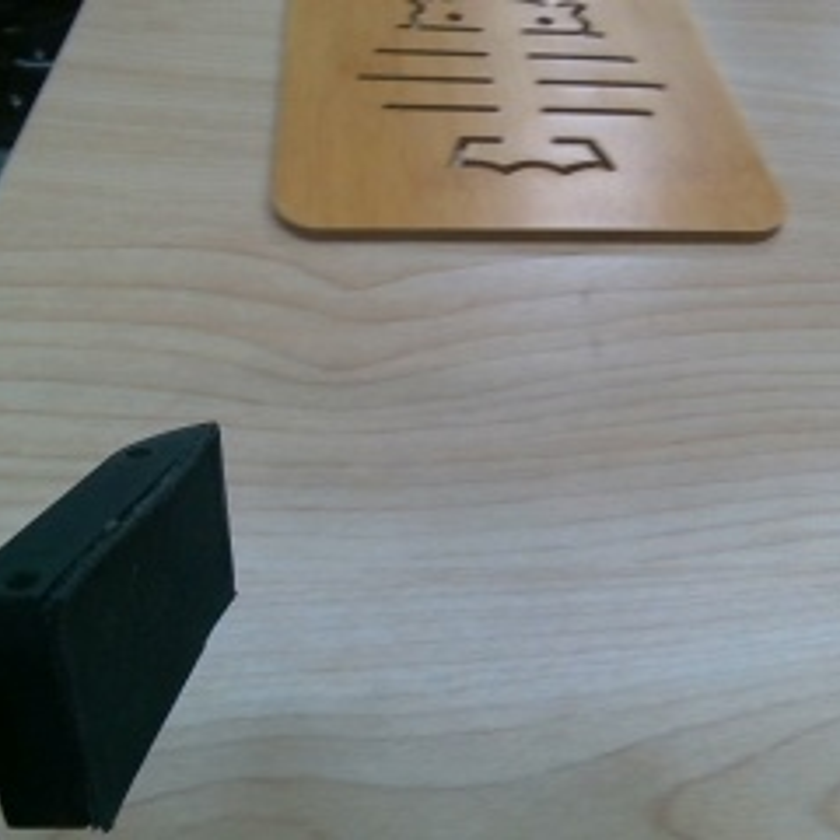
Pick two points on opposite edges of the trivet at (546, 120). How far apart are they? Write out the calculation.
True span ≈ 14.1 cm
Opposite edges: (278, 120), (743, 120)
Span in the image = 743 - 278 = 465 px
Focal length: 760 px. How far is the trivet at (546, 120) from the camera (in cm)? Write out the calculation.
Depth = focal length × true span / span in the image = 760 × 14.1 / 465 = 23.0 cm
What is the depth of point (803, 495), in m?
0.163
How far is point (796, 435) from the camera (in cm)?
17.2
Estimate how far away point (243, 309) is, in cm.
17.7
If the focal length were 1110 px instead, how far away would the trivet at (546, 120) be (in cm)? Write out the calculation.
Depth = focal length × true span / span in the image = 1110 × 14.1 / 465 = 33.7 cm
